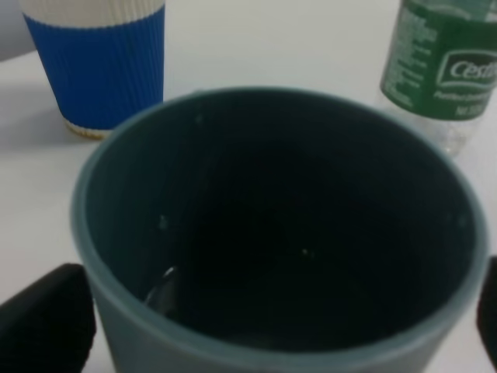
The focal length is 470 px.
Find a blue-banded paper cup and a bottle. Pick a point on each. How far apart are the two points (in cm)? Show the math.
Blue-banded paper cup: at (101, 47), depth ~ 25.5 cm
Bottle: at (439, 81), depth ~ 28.0 cm
Offset in the image plane ~ 19.2 cm
Depth offset = 28.0 - 25.5 = 2.5 cm
Total distance = sqrt(offset in the image plane**2 + depth offset**2) = sqrt(19.2**2 + 2.5**2) = 19.4 cm
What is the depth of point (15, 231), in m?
0.234
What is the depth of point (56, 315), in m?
0.105
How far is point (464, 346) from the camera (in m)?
0.203
